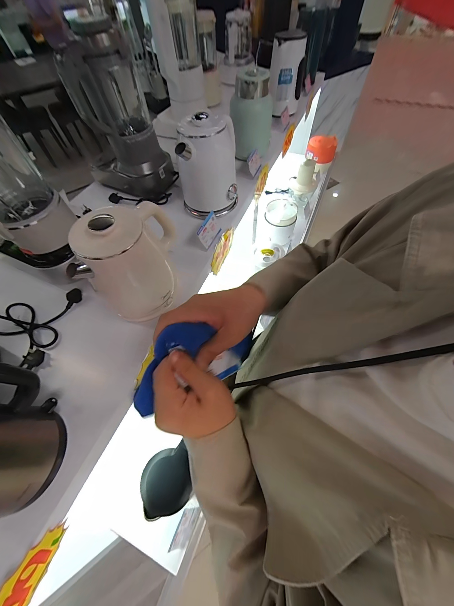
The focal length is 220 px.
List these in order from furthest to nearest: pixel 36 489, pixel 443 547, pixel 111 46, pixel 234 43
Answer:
pixel 234 43, pixel 111 46, pixel 36 489, pixel 443 547

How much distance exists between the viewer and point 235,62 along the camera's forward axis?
3.929ft

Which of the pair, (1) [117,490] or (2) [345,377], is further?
(1) [117,490]

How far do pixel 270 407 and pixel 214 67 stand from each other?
4.924 feet

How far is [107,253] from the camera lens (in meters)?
0.37

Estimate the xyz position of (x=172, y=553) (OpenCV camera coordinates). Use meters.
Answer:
(-0.153, 0.709, 0.620)

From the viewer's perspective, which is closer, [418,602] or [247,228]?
[418,602]

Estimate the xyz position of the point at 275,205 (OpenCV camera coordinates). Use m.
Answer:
(0.240, -0.483, 1.086)

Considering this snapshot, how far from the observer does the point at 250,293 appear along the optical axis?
27.2cm

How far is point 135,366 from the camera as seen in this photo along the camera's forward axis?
0.48 m

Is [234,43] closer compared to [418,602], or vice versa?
[418,602]

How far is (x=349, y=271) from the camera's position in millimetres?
212

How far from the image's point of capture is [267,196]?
140.0cm

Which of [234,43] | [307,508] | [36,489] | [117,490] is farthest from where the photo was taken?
[234,43]

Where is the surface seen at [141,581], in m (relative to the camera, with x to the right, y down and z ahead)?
(-0.354, 1.145, 0.901)

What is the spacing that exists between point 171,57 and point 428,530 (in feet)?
3.86

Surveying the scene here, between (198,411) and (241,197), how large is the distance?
77.9 cm

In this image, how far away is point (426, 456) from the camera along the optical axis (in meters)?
0.13

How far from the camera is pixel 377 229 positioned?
25.5 cm

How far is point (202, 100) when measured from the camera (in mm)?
895

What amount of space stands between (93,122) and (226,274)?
38.87 inches

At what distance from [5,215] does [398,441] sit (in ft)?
2.24

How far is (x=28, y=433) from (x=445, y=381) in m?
0.53
